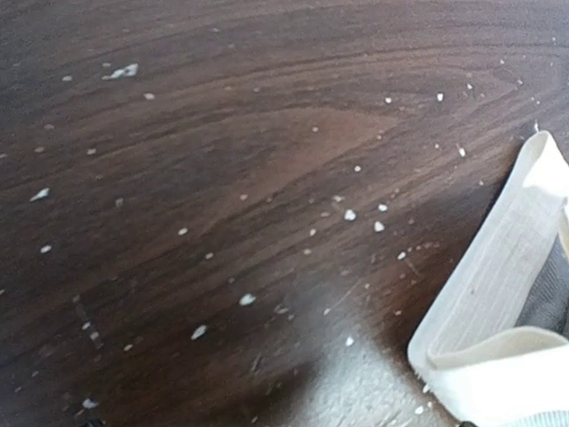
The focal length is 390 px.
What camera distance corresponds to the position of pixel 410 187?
0.148 meters

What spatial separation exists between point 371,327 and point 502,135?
0.112 metres

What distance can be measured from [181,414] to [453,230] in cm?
12.5

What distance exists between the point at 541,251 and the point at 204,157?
15.9 centimetres

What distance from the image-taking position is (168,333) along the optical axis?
0.118 metres

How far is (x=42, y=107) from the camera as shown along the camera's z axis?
116mm

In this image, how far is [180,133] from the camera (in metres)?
0.127

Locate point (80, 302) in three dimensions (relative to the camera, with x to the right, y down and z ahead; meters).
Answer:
(-0.065, 0.027, 0.111)

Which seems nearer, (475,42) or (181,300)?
(181,300)

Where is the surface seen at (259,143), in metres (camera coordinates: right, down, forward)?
(-0.008, -0.024, 0.134)

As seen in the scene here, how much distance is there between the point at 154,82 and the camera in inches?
5.01

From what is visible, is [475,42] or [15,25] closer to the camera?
[15,25]

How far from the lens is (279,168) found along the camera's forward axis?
0.135 m

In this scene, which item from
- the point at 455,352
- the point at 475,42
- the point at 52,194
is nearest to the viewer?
the point at 52,194

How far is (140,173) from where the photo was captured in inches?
4.81

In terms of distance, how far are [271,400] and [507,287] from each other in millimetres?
114

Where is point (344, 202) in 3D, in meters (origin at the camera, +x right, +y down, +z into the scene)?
(0.021, -0.004, 0.140)

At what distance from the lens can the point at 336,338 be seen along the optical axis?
0.132 meters

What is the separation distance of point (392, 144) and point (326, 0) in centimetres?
6.8

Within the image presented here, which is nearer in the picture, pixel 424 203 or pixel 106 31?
pixel 106 31

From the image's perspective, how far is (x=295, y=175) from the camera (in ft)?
0.446

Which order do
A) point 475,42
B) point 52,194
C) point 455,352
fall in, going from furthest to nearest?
1. point 475,42
2. point 455,352
3. point 52,194

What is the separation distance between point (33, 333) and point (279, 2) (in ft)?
0.497
